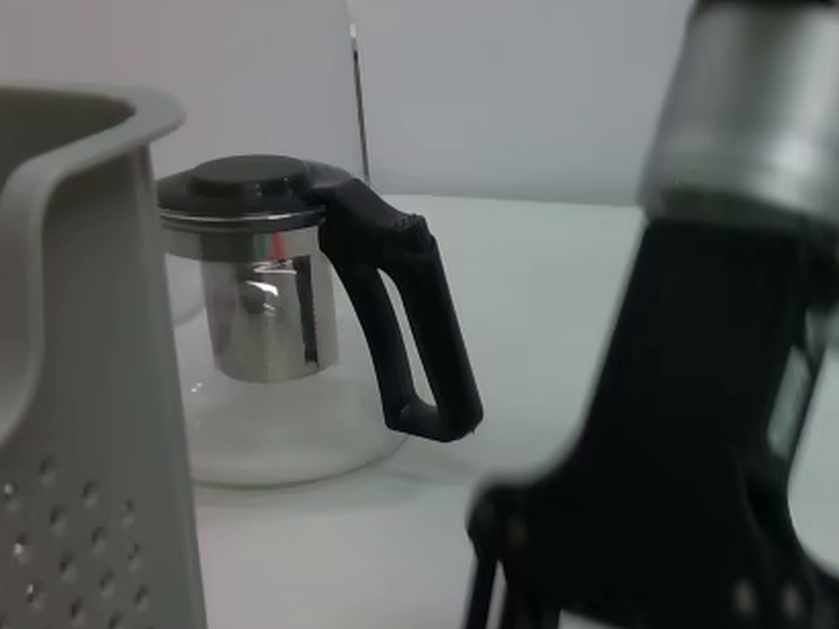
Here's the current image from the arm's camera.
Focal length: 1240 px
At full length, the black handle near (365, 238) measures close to 10.8 centimeters.
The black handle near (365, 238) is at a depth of 46.8 centimeters.
